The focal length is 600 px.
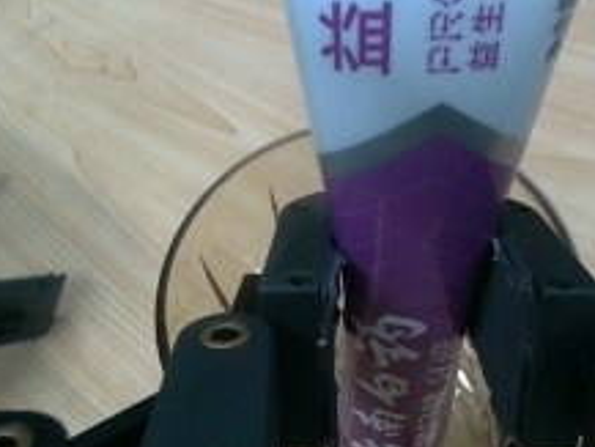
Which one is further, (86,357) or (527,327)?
(86,357)

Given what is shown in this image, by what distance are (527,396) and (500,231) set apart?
0.02 meters

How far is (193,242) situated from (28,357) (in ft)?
0.45

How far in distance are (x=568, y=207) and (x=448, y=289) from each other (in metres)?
0.16

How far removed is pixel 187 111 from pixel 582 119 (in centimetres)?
18.1

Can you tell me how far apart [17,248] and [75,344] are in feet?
0.19

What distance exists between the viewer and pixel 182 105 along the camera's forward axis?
29.3 cm

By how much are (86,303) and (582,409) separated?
202mm

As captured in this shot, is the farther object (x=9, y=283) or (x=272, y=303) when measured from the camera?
(x=9, y=283)

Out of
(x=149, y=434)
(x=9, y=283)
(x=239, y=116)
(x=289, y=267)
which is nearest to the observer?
(x=149, y=434)

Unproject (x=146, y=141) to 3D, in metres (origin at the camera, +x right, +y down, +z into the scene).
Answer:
(-0.069, -0.038, 0.283)

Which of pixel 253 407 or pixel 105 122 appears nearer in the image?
pixel 253 407

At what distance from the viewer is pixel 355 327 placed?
92 mm

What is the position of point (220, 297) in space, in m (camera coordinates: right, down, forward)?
(-0.016, 0.016, 0.132)

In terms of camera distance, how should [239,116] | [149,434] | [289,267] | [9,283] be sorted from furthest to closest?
[239,116], [9,283], [289,267], [149,434]

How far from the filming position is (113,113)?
11.75 inches

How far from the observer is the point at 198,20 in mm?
331

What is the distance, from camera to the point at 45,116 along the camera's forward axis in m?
0.30

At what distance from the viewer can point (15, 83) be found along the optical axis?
0.32 meters

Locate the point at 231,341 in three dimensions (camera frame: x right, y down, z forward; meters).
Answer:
(-0.008, 0.014, 0.073)

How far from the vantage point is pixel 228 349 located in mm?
69

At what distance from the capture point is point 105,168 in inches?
10.92

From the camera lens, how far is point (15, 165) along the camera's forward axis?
0.948ft
